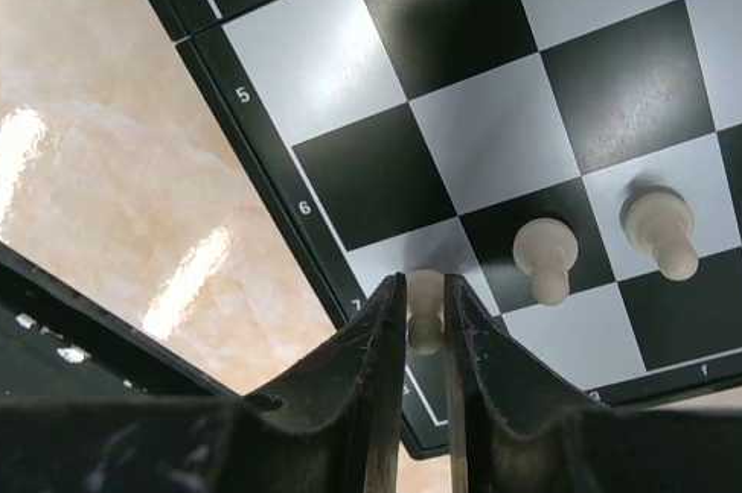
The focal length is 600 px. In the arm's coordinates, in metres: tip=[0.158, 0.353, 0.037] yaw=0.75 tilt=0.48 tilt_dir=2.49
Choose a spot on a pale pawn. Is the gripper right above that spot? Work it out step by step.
Pale pawn: at (427, 305)
Spot straight below the gripper: (425, 286)
Error right in the picture ≈ 0.000 m
Error up in the picture ≈ -0.003 m
Picture right, in the arm's axes = (cos(yaw), sin(yaw)) = (cos(0.75), sin(0.75)) = (0.732, 0.682)
Picture up, in the arm's axes = (-sin(yaw), cos(yaw)) = (-0.682, 0.732)
Move = error right · picture right + error up · picture up = 0.000 · (0.732, 0.682) + (-0.003) · (-0.682, 0.732) = (0.002, -0.002) m
Goal = tip + move = (0.158, 0.353) + (0.002, -0.002) = (0.160, 0.351) m
Distance to move = √(0.002² + (-0.002)²) = 0.003 m
Lined up (within 0.02 m)? 0.003 < 0.02, so yes
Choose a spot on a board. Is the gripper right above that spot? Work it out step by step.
Board: at (456, 140)
Spot straight below the gripper: (425, 286)
Error right in the picture ≈ 0.006 m
Error up in the picture ≈ 0.036 m
Picture right, in the arm's axes = (cos(yaw), sin(yaw)) = (cos(0.75), sin(0.75)) = (0.732, 0.682)
Picture up, in the arm's axes = (-sin(yaw), cos(yaw)) = (-0.682, 0.732)
Move = error right · picture right + error up · picture up = 0.006 · (0.732, 0.682) + 0.036 · (-0.682, 0.732) = (-0.020, 0.030) m
Goal = tip + move = (0.158, 0.353) + (-0.020, 0.030) = (0.138, 0.383) m
Distance to move = √((-0.020)² + 0.030²) = 0.036 m
Lined up (within 0.02 m)? 0.036 ≥ 0.02, so no
